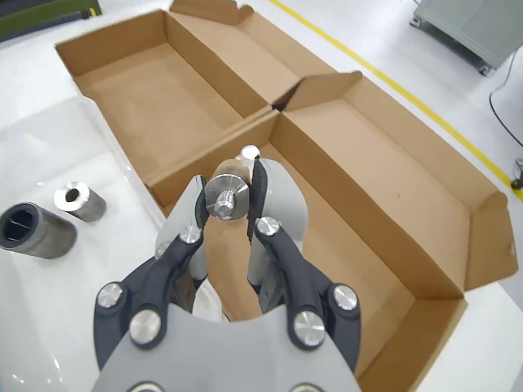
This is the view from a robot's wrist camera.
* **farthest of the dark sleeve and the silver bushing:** silver bushing
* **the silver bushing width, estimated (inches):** 1.4
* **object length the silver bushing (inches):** 2.3
